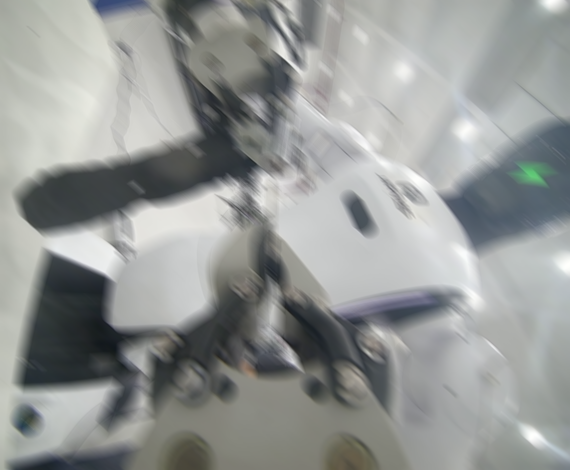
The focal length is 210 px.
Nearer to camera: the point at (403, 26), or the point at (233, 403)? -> the point at (233, 403)
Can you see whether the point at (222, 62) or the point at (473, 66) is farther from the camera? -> the point at (473, 66)
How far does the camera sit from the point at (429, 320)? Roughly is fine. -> 0.29 m
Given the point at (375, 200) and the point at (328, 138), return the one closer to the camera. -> the point at (375, 200)
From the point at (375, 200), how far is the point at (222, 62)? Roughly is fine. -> 0.25 m
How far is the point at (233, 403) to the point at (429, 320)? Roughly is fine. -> 0.34 m
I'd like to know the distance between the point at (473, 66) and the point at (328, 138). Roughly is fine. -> 4.25 m
